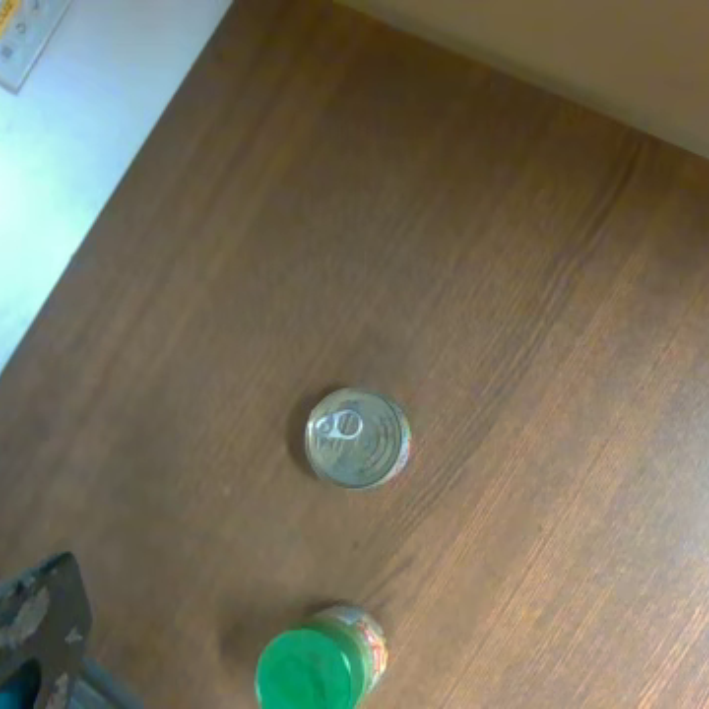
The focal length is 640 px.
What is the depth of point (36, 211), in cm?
54.6
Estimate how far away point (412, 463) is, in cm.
49.4
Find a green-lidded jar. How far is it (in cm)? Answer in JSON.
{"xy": [323, 660], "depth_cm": 39.8}
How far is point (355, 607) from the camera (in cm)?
48.4
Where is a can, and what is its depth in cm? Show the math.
Location: (359, 426)
Edge pixels: (306, 439), (410, 439)
Size in the image = 410 - 306 = 104 px
True size ~ 7.9 cm
Depth = focal length * true size / size in the image = 640 * 7.9 / 104 = 48.6 cm
